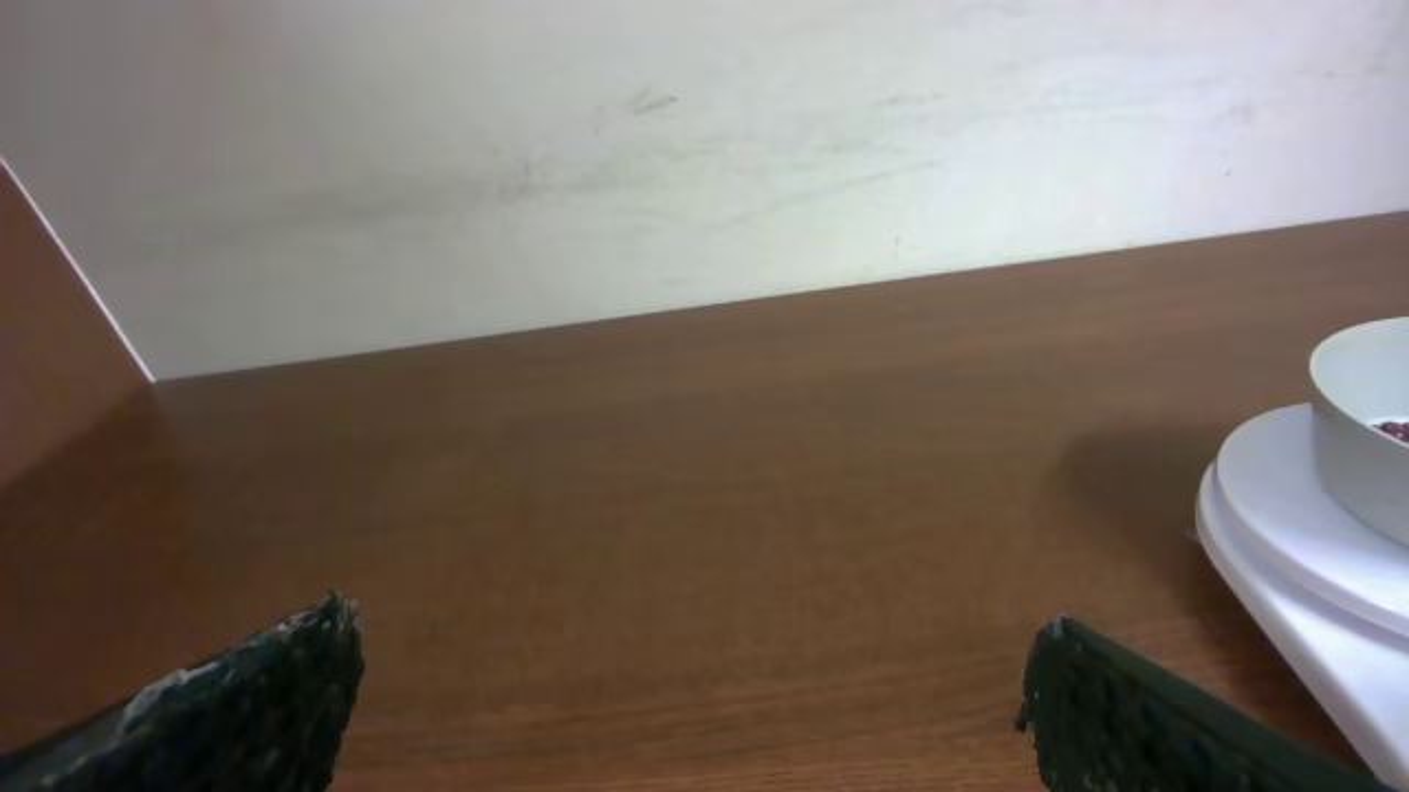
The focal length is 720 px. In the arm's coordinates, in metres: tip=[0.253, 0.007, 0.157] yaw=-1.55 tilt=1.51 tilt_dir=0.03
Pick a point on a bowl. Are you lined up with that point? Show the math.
Bowl: pixel (1361, 355)
Spot straight below the gripper: below the image
Gap right in the image ≈ 0.256 m
Gap up in the image ≈ 0.194 m
Image right, in the arm's axes = (cos(yaw), sin(yaw)) = (cos(-1.55), sin(-1.55)) = (0.021, -1.000)
Image up, in the arm's axes = (-sin(yaw), cos(yaw)) = (1.000, 0.021)
Move = gap right × image right + gap up × image up = 0.256 × (0.021, -1.000) + 0.194 × (1.000, 0.021) = (0.199, -0.252) m
New position = tip + move = (0.253, 0.007) + (0.199, -0.252) = (0.452, -0.245) m
Distance to move = √(0.199² + (-0.252)²) = 0.321 m
Lined up (within 0.02 m)? 0.321 ≥ 0.02, so no
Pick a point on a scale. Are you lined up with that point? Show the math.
Scale: pixel (1313, 570)
Spot straight below the gripper: below the image
Gap right in the image ≈ 0.195 m
Gap up in the image ≈ 0.119 m
Image right, in the arm's axes = (cos(yaw), sin(yaw)) = (cos(-1.55), sin(-1.55)) = (0.021, -1.000)
Image up, in the arm's axes = (-sin(yaw), cos(yaw)) = (1.000, 0.021)
Move = gap right × image right + gap up × image up = 0.195 × (0.021, -1.000) + 0.119 × (1.000, 0.021) = (0.123, -0.193) m
New position = tip + move = (0.253, 0.007) + (0.123, -0.193) = (0.376, -0.186) m
Distance to move = √(0.123² + (-0.193)²) = 0.229 m
Lined up (within 0.02 m)? 0.229 ≥ 0.02, so no
